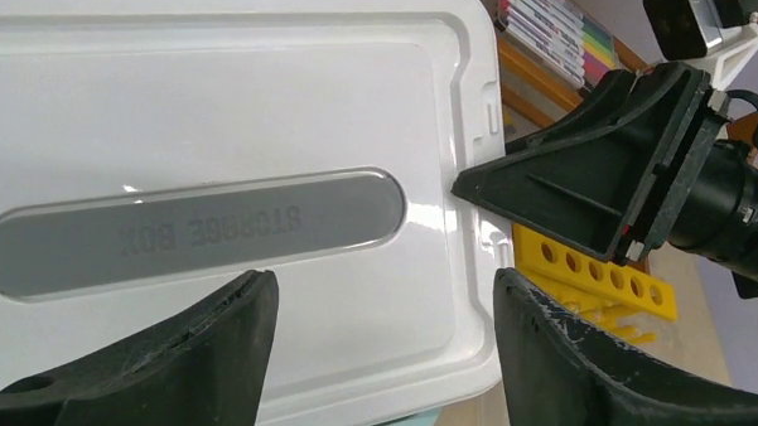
gap fingertips the yellow holed rack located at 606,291:
41.0 cm
TCP to the white lid located at 78,86 along tool axis:
8.8 cm
sideways offset of the white lid located at 78,86 from fingertips:
12.2 cm left
